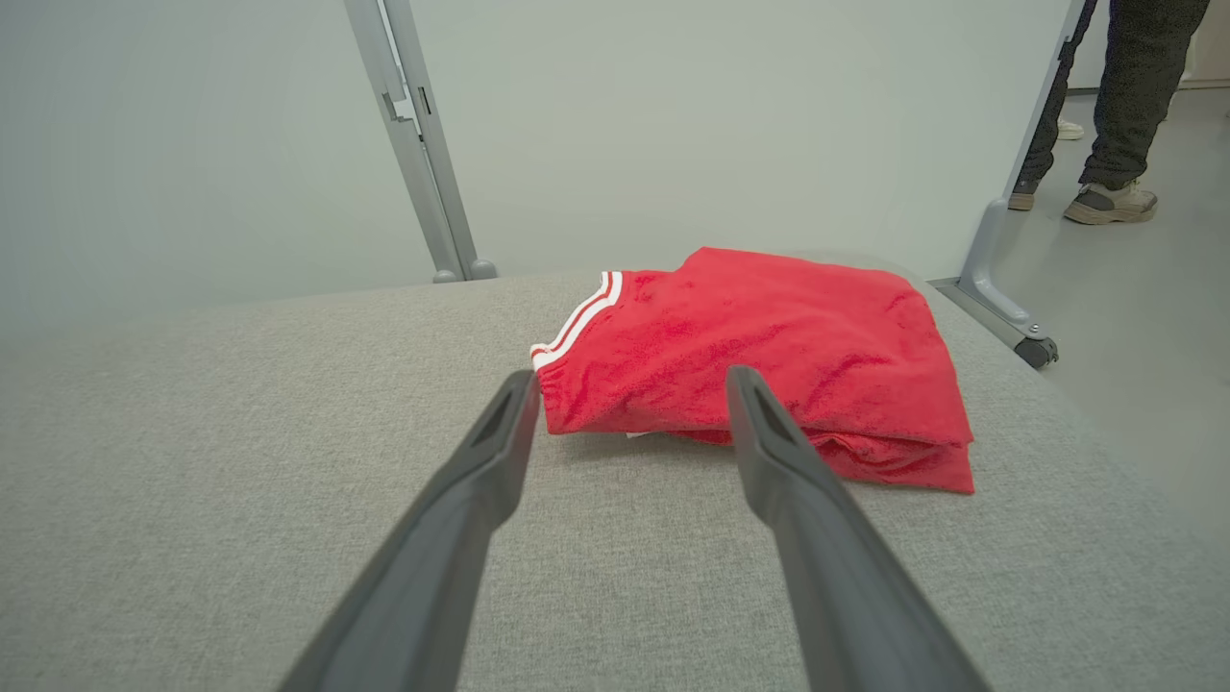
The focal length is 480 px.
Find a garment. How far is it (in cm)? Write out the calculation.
Position in the image: (826, 325)
Opposite edges: (561, 330), (958, 388)
Span in pixels = √((958 - 561)² + (388 - 330)²) = 401 px
True span ≈ 20.2 cm
Distance = focal length · true span / span in pixels = 480 · 20.2 / 401 = 24.2 cm
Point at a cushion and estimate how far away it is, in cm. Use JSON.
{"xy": [228, 438], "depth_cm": 29.8}
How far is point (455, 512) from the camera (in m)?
0.07
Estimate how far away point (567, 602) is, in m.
0.20
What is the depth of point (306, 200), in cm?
67.2
